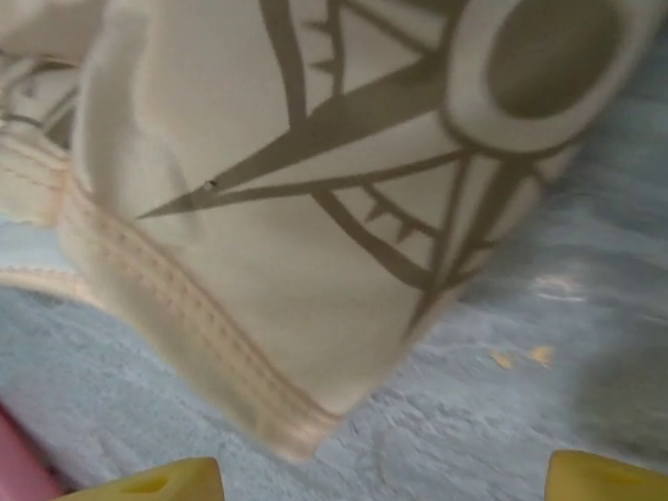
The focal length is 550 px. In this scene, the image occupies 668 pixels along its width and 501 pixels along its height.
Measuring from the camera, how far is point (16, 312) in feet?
0.63

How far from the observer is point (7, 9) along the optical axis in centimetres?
12.6

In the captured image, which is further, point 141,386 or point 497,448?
point 141,386

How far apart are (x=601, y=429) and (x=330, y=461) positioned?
0.07 m

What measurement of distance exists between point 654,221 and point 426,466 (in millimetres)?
74

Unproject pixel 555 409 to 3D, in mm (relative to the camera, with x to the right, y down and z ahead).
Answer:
(41, 29, 96)

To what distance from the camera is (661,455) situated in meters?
0.09

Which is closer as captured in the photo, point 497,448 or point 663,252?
point 663,252

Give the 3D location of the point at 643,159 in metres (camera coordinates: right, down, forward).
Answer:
(0.043, -0.013, 0.072)

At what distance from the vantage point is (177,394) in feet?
0.53

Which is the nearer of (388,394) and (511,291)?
(511,291)

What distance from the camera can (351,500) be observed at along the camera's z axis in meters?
0.14

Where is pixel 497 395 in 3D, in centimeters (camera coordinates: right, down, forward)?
(3.2, 2.8, 10.1)

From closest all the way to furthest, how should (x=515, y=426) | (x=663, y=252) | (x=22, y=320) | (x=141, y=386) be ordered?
(x=663, y=252), (x=515, y=426), (x=141, y=386), (x=22, y=320)

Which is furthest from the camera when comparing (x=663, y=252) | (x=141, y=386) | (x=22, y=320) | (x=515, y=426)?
(x=22, y=320)

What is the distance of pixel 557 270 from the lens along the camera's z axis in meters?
0.09

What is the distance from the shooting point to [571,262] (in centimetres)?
8.3

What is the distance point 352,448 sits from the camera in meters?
0.13

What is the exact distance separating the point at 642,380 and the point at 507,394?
0.02 metres

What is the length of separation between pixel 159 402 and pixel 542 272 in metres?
0.13

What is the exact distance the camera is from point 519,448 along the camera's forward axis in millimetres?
104

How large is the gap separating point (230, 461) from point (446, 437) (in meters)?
0.08
